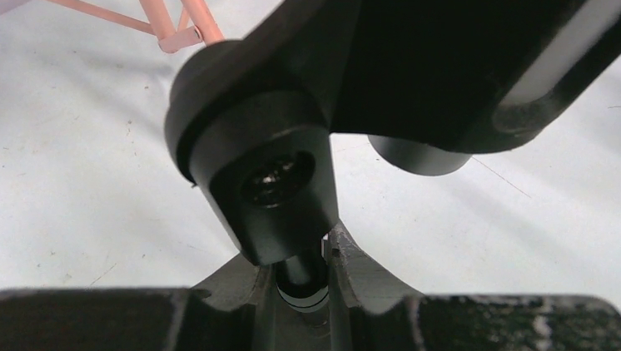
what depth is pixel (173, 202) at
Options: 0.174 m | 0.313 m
0.313 m
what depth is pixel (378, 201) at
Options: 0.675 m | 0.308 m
0.308 m
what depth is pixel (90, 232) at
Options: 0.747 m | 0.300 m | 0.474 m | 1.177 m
0.300 m
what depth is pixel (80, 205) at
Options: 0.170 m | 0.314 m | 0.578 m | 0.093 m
0.314 m
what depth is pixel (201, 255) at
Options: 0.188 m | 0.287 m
0.287 m
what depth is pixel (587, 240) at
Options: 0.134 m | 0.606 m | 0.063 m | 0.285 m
0.285 m
